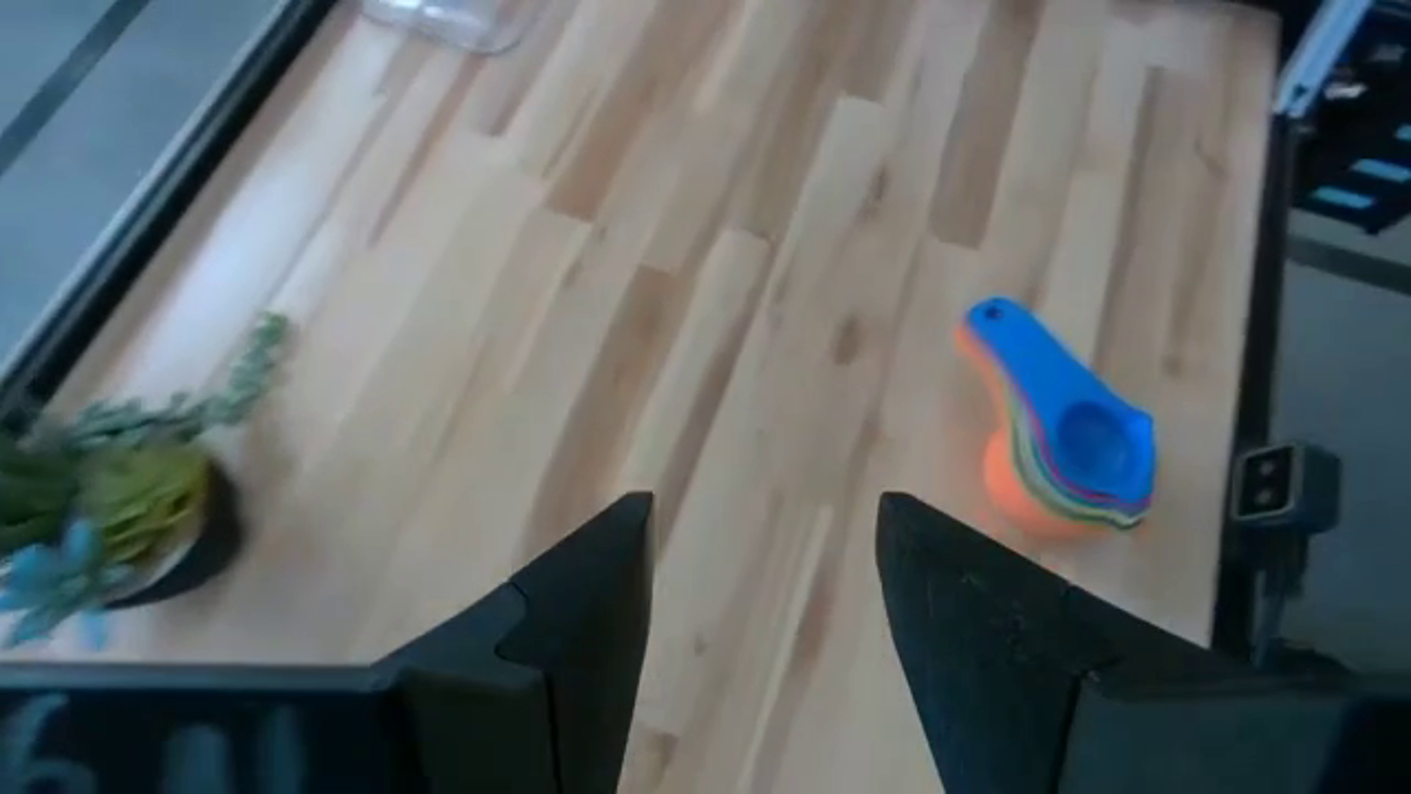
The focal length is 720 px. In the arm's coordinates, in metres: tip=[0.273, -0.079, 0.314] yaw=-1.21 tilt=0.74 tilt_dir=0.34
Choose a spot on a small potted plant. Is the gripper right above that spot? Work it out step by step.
Small potted plant: pixel (115, 488)
Going straight down, the gripper lands at: (724, 653)
Error right in the image: about -0.309 m
Error up in the image: about 0.074 m
Image right, in the arm's axes = (cos(yaw), sin(yaw)) = (cos(-1.21), sin(-1.21)) = (0.353, -0.936)
Image up, in the arm's axes = (-sin(yaw), cos(yaw)) = (0.936, 0.353)
Move = error right * image right + error up * image up = -0.309 * (0.353, -0.936) + 0.074 * (0.936, 0.353) = (-0.040, 0.315) m
New position = tip + move = (0.273, -0.079) + (-0.040, 0.315) = (0.233, 0.236) m
Distance to move = sqrt((-0.040)^2 + 0.315^2) = 0.318 m
Lined up (within 0.02 m)? 0.318 >= 0.02, so no
